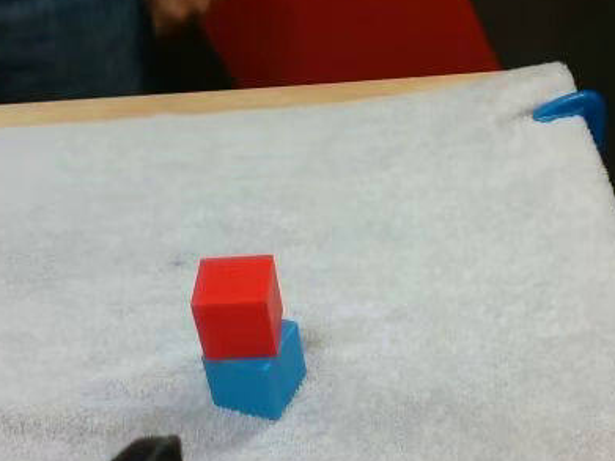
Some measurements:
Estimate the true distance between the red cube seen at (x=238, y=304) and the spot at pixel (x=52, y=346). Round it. 16 cm.
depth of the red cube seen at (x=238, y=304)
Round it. 49 cm.
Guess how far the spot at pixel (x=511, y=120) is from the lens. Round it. 73 cm.
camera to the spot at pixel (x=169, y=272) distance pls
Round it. 63 cm.
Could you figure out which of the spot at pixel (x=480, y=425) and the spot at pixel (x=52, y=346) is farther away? The spot at pixel (x=52, y=346).
